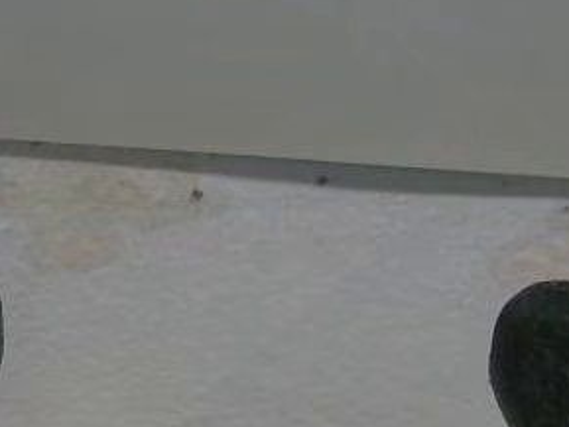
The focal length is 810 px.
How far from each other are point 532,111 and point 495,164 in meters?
0.025

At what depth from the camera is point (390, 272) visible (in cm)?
35.0

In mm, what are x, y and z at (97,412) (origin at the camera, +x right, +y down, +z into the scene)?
(-81, 86, 336)

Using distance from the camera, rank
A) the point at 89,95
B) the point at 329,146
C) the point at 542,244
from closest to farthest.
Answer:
the point at 89,95 < the point at 329,146 < the point at 542,244

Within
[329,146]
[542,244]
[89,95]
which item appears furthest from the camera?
[542,244]

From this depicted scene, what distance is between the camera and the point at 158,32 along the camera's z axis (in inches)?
11.29

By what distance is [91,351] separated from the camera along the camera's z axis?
12.82 inches

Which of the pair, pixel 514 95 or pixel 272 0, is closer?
pixel 272 0

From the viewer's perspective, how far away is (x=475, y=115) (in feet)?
1.087

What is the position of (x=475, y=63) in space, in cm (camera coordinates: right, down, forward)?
(7.3, -5.8, 32.3)

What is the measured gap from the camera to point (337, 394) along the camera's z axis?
0.365m

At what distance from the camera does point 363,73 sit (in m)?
0.313

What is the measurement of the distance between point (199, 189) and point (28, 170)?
0.066 m

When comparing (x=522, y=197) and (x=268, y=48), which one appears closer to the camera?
(x=268, y=48)

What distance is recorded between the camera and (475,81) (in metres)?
0.326

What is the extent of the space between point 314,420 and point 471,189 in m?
0.124

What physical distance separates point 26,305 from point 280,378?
0.116 meters

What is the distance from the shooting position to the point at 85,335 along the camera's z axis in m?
0.322

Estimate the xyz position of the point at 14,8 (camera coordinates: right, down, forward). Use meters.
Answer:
(-0.094, -0.071, 0.272)

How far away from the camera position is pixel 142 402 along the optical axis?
1.117 ft

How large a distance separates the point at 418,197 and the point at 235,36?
0.341 ft

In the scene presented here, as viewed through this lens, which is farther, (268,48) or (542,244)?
(542,244)

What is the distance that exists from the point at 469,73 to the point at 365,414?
15.9 centimetres
